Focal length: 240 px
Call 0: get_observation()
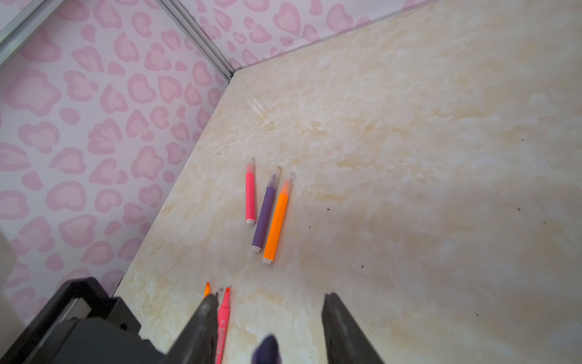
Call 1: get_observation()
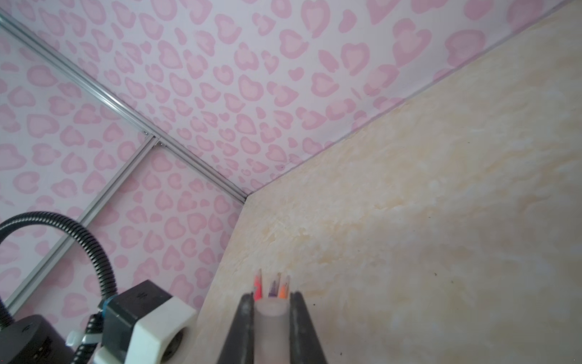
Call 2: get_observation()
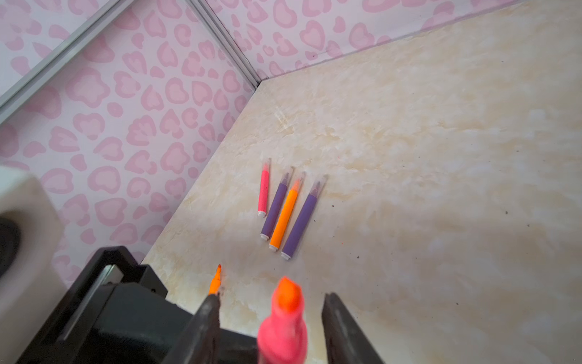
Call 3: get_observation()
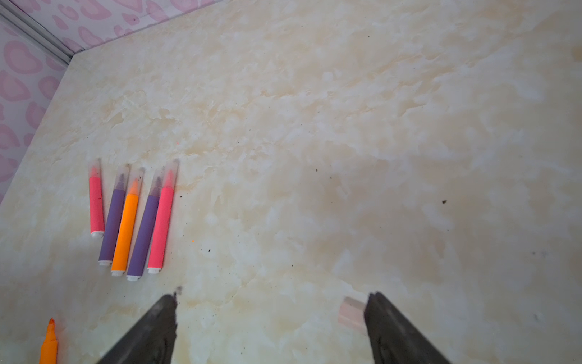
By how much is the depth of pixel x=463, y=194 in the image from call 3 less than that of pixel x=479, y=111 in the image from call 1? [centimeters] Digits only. 14.3
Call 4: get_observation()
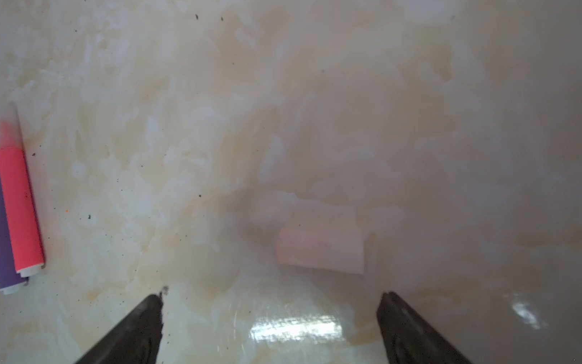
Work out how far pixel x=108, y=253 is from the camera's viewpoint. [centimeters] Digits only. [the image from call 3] 29.9
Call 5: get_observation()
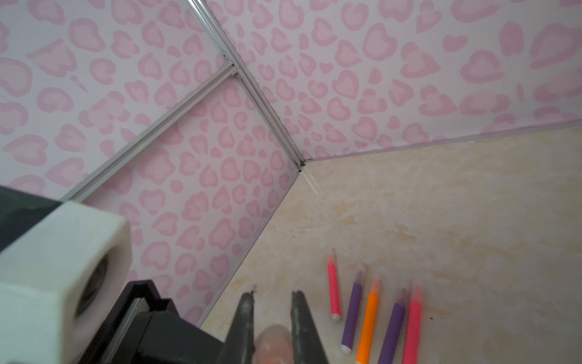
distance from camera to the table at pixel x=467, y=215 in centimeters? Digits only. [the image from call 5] 42.8
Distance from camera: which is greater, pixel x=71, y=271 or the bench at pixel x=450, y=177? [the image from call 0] pixel x=71, y=271
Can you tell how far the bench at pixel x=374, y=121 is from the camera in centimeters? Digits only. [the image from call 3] 26.5
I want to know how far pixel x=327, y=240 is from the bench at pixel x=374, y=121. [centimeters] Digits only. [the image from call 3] 12.8
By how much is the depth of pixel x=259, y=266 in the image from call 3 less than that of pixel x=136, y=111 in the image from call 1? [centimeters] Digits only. 53.6
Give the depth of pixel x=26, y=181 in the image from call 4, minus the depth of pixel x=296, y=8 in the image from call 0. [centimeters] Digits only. -35.3
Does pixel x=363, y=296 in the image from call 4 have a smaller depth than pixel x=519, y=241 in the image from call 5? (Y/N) Y
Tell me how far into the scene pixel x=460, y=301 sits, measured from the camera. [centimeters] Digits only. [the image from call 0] 22.8
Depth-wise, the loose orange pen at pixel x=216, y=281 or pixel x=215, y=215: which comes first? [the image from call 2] loose orange pen at pixel x=216, y=281
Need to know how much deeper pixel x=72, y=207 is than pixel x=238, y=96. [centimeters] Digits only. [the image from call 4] 4.4
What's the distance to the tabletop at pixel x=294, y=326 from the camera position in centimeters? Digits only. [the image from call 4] 12.0
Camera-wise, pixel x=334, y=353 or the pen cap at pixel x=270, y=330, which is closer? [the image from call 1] pen cap at pixel x=270, y=330
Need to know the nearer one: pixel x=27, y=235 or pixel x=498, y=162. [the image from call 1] pixel x=498, y=162
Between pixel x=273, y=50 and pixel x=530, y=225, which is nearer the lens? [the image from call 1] pixel x=530, y=225
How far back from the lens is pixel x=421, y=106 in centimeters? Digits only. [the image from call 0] 33.4
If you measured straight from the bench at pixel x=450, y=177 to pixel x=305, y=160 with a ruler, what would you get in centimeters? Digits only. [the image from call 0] 19.3
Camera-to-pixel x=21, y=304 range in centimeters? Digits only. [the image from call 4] 19.2
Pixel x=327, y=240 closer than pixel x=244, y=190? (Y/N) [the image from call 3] Y
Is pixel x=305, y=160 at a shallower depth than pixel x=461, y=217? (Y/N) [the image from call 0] N
